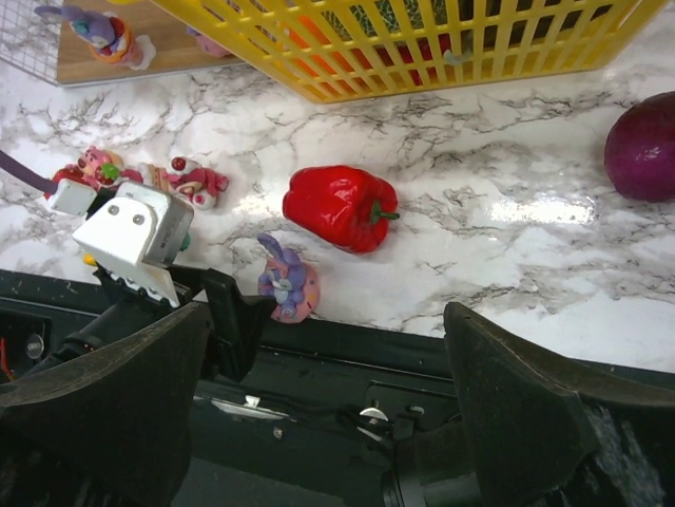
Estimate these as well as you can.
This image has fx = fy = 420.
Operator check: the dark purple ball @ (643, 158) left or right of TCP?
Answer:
Right.
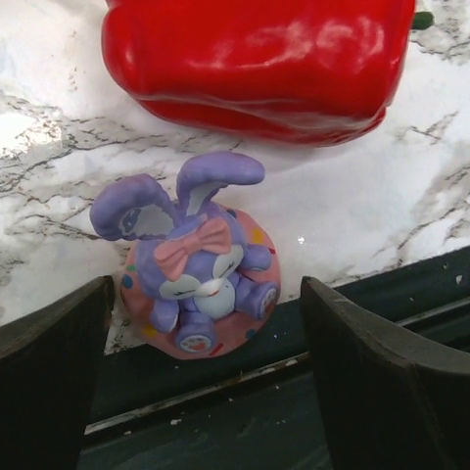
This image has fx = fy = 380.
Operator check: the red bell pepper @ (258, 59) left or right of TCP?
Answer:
Right.
